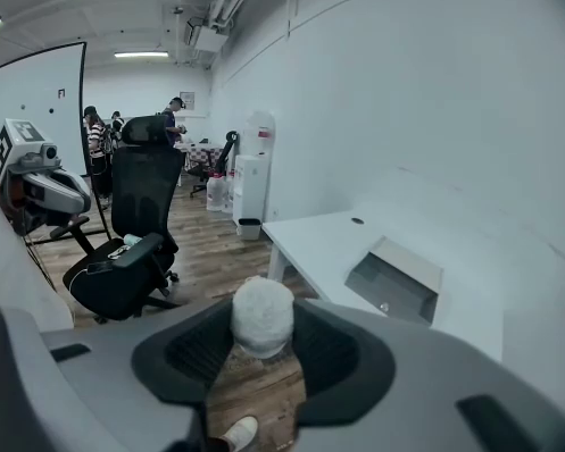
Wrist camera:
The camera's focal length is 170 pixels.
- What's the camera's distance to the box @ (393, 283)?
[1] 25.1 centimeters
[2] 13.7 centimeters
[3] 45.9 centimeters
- 3
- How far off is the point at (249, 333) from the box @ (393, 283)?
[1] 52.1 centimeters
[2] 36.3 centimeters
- 1
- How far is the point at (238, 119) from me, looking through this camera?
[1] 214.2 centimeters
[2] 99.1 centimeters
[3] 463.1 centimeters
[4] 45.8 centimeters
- 1
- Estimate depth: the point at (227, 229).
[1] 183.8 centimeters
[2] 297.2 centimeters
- 1
